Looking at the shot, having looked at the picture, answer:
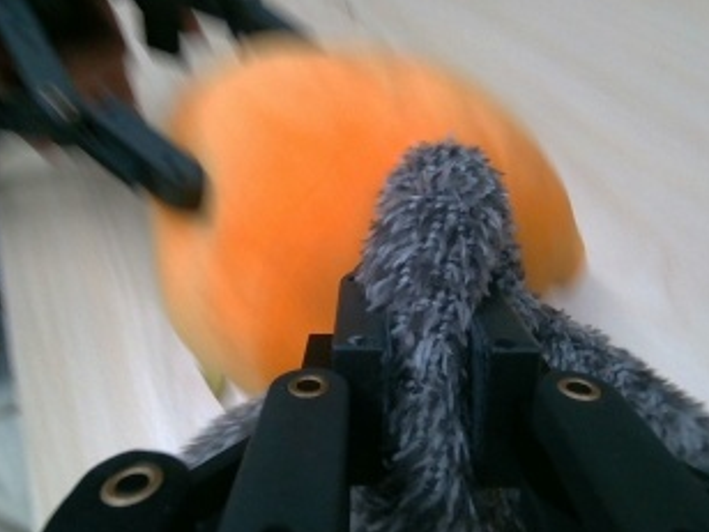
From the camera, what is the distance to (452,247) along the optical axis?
0.086 metres

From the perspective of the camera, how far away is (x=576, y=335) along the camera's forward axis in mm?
94

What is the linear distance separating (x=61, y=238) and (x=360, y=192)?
213mm

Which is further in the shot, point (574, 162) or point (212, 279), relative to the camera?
point (574, 162)

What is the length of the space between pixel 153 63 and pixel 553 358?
0.361 m

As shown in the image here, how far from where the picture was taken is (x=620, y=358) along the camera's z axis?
0.090 m

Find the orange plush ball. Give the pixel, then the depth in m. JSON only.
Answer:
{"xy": [300, 187], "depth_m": 0.128}

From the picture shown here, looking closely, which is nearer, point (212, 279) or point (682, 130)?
point (212, 279)

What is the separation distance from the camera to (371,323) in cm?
8.1

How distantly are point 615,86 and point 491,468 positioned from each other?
247 mm

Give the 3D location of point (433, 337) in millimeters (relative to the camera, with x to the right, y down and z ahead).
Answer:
(13, 11, 80)

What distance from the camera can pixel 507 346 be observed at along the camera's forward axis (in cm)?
7.3

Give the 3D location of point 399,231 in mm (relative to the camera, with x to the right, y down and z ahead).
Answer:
(8, -6, 90)

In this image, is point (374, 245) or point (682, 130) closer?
point (374, 245)

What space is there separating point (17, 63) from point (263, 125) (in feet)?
0.239

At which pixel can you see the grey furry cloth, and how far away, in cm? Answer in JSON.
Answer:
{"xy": [433, 256], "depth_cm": 8.5}

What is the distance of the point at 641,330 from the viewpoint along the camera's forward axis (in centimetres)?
17.8

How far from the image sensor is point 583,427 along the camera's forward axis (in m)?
0.060

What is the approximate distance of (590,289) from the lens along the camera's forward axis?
191 mm
